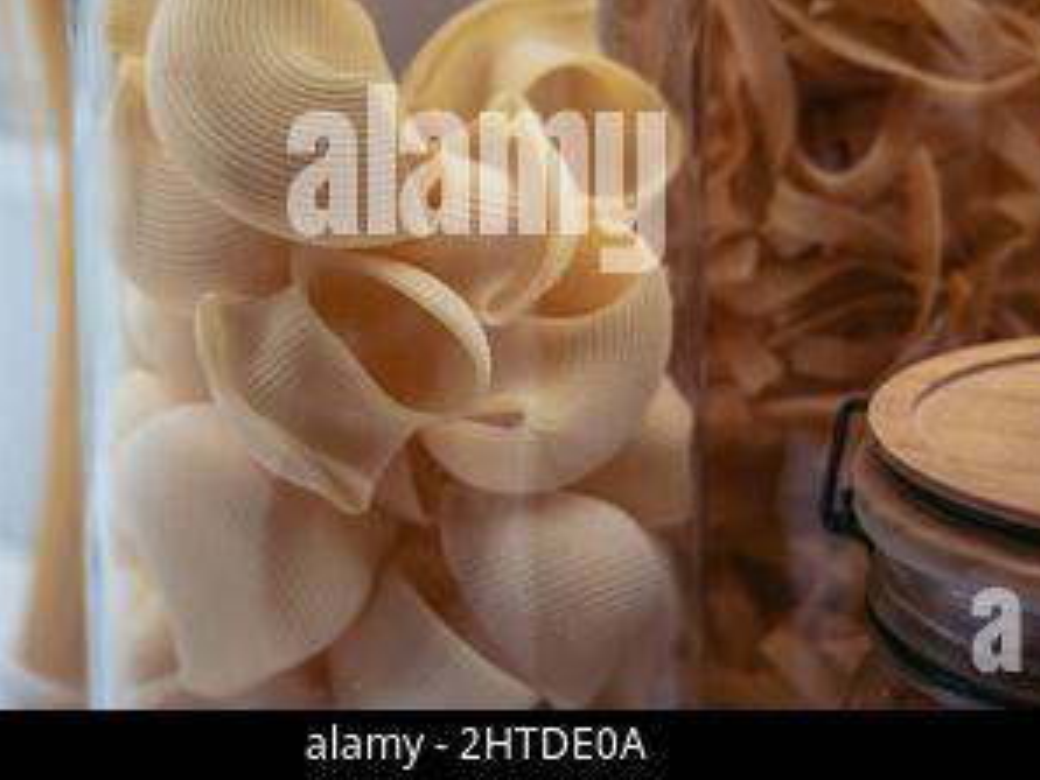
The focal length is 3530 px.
The true length of the ridged pasta shell located at <236, 554>, not its pixel size, is 4.5 cm.
The width of the ridged pasta shell located at <236, 554> is 2.9 cm.
